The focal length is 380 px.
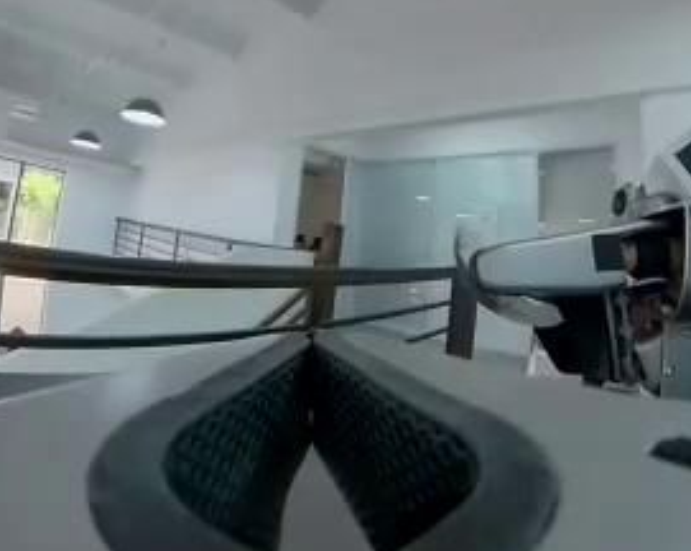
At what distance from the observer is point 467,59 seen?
2850mm

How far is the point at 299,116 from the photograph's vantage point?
4016mm

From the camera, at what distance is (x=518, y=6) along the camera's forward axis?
2511 millimetres

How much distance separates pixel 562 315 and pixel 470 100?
3.159m

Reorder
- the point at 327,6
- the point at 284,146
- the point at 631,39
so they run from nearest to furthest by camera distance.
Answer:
the point at 631,39
the point at 327,6
the point at 284,146

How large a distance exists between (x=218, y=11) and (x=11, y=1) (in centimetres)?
293.2

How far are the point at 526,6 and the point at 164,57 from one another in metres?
4.959

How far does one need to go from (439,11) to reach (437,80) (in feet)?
2.299

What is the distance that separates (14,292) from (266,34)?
691.7 centimetres

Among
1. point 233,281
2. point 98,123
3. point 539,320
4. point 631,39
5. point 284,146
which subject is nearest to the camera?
point 539,320

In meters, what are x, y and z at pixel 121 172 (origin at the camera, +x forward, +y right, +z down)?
(6.145, -4.057, -1.659)

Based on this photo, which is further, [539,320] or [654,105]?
[654,105]

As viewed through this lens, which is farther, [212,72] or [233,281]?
[212,72]

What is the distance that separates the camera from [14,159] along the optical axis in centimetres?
513.5

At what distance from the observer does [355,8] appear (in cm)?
344.9

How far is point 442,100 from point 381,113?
0.632 m

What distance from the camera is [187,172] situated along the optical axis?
556.2 cm

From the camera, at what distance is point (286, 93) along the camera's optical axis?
4.118 metres

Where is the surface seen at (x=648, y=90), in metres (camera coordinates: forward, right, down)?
(2.113, 2.150, -1.101)

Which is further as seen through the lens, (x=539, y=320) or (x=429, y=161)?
(x=429, y=161)

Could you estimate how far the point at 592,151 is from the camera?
13.494 ft

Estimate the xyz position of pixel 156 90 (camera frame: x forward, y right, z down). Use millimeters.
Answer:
(5466, -3195, -2938)

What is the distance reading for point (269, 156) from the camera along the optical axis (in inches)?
180.27
